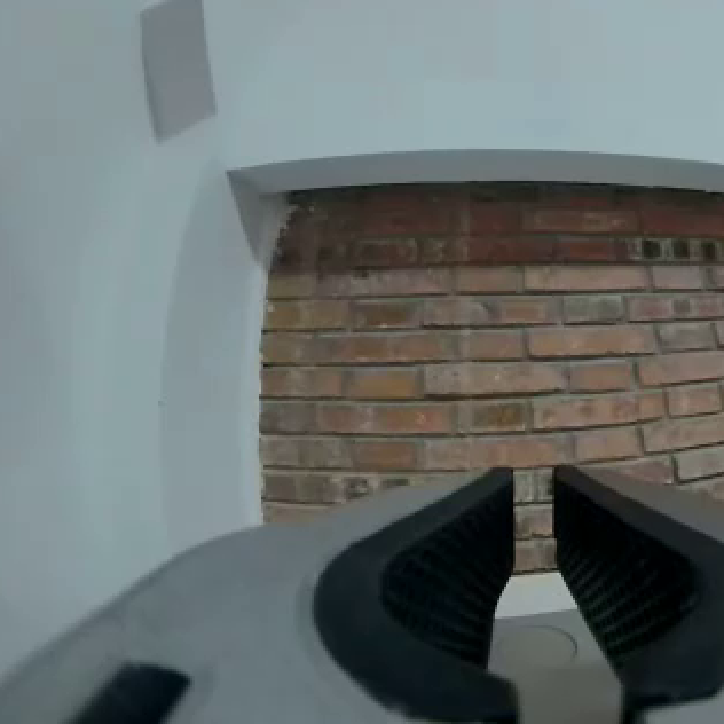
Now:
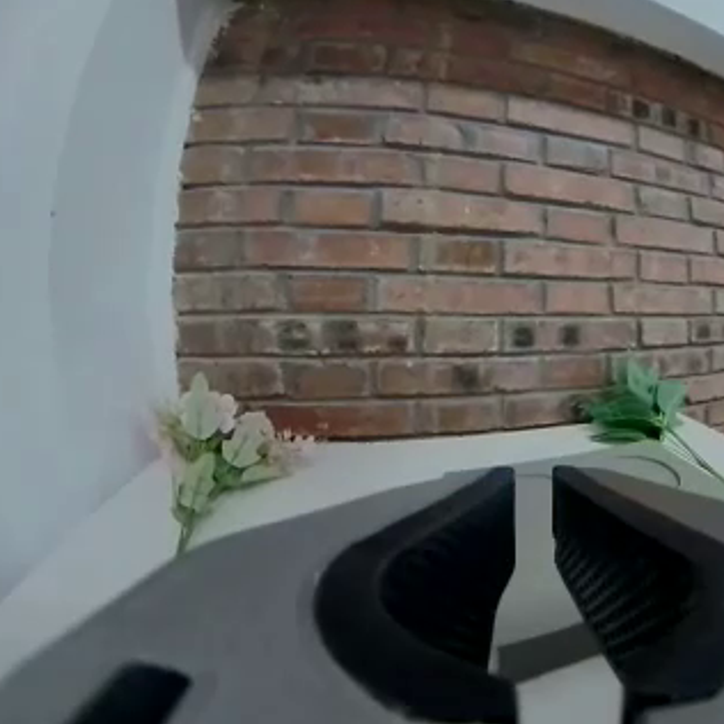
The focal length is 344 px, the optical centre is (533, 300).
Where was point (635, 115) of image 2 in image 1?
[647, 257]
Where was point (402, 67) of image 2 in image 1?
[431, 256]
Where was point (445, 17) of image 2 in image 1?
[463, 203]
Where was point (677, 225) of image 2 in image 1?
[703, 355]
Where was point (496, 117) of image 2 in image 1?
[515, 289]
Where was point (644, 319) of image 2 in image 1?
[679, 454]
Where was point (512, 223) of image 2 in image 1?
[537, 383]
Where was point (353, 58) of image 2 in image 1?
[391, 252]
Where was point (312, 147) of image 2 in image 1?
[365, 333]
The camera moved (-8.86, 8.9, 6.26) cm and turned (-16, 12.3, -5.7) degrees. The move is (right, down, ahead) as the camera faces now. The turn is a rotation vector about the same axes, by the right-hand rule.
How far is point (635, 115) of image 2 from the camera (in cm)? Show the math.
In image 1: (647, 257)
Lens distortion: too large to triangulate
Depth by eye ≈ 57.1 cm
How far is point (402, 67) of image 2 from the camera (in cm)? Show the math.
In image 1: (431, 256)
Lens distortion: too large to triangulate
Depth by eye ≈ 43.6 cm
